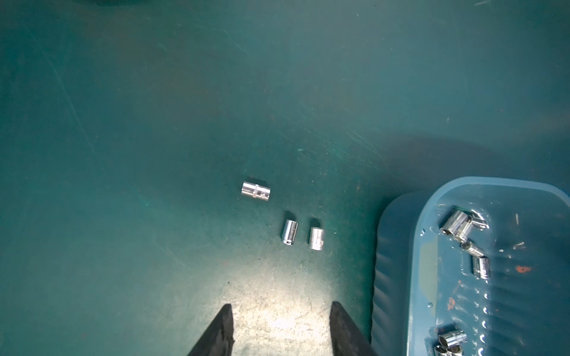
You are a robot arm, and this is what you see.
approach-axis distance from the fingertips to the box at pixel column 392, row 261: 59 mm.
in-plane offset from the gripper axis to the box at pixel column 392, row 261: Right 91 mm and down 41 mm.
